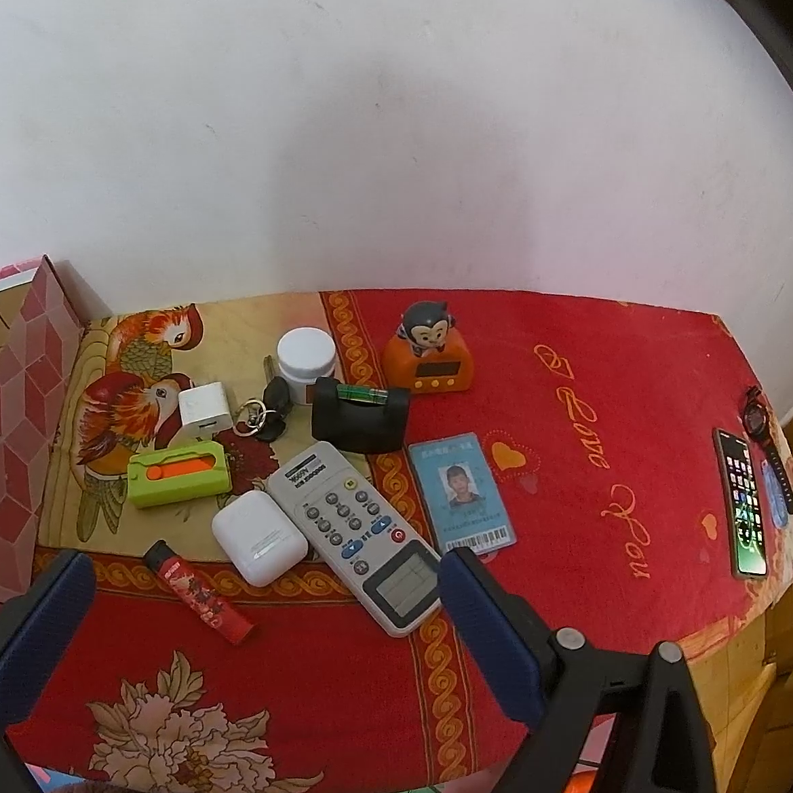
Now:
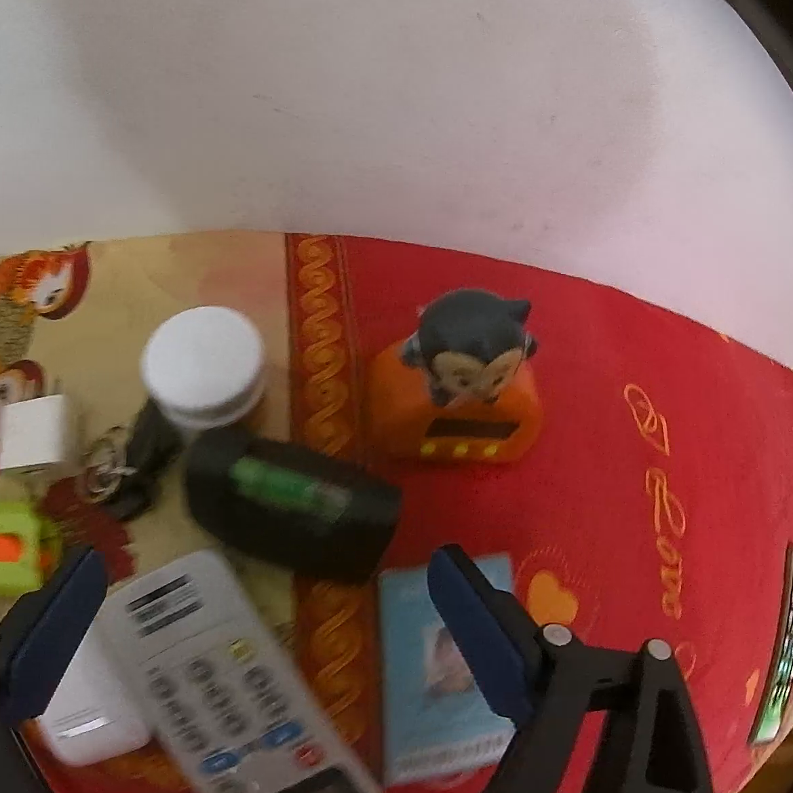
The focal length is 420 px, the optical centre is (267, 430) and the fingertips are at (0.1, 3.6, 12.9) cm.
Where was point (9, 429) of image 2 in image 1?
[186, 403]
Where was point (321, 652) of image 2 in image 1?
[389, 489]
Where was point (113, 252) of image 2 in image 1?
[215, 309]
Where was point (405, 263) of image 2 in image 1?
[391, 301]
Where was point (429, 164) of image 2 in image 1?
[397, 243]
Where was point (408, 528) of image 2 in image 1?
[416, 424]
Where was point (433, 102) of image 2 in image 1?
[397, 208]
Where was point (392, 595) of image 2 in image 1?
[417, 456]
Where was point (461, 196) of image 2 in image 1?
[416, 259]
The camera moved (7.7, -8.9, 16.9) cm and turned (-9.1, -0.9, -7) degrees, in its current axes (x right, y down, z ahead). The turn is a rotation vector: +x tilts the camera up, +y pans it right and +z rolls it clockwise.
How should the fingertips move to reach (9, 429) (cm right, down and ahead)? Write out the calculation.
In image 1: (186, 403)
Lens distortion: too large to triangulate
Depth: about 19.2 cm
Right of the camera: about -13.7 cm
Down from the camera: about -0.1 cm
Offset = (right, down, depth) - fingertips = (-13.7, -0.1, 19.2) - (0.1, 3.6, 12.9) = (-13.8, -3.7, 6.3) cm
Between the fingers? no
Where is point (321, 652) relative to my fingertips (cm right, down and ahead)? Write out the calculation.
In image 1: (389, 489)
Lens distortion: too large to triangulate
Depth: about 16.3 cm
Right of the camera: about 2.3 cm
Down from the camera: about 9.7 cm
Offset = (right, down, depth) - fingertips = (2.3, 9.7, 16.3) - (0.1, 3.6, 12.9) = (2.2, 6.1, 3.4) cm
Between the fingers? no
